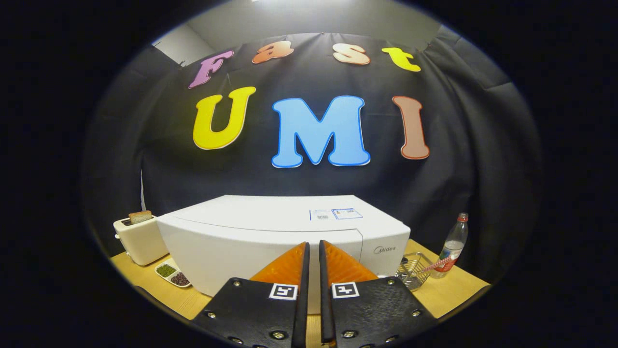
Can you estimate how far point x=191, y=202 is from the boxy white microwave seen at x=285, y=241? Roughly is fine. 63 centimetres
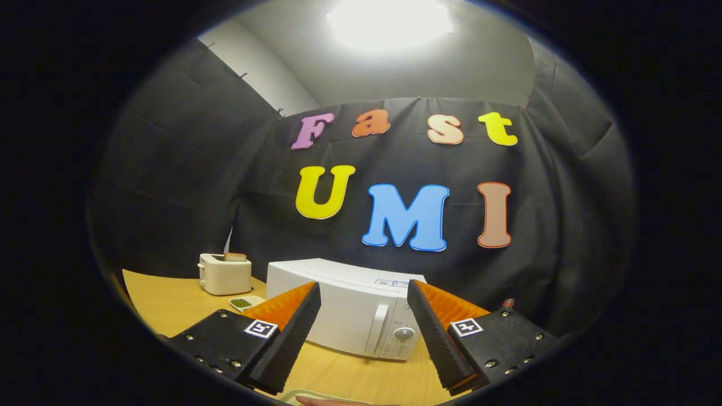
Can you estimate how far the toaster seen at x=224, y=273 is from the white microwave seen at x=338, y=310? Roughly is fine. 47 centimetres
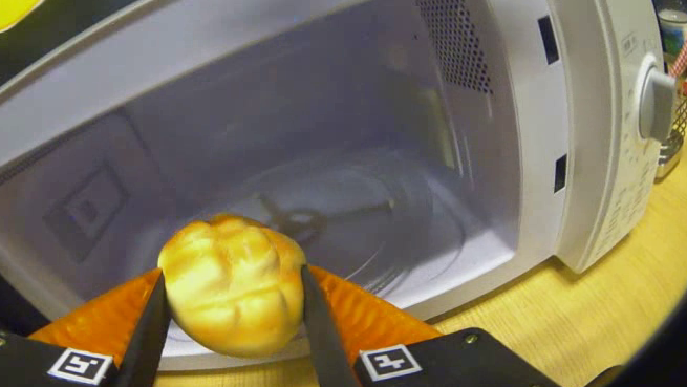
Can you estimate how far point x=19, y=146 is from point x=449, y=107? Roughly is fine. 23 centimetres
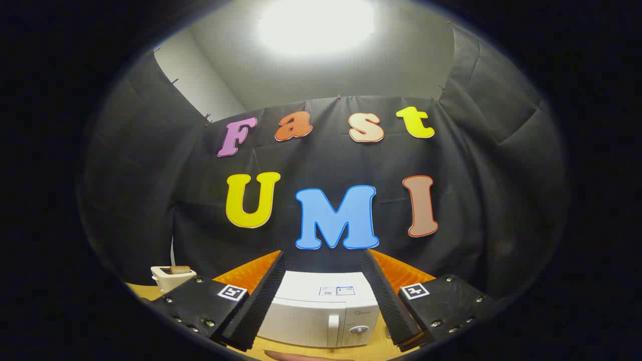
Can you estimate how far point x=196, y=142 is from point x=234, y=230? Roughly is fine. 81 centimetres
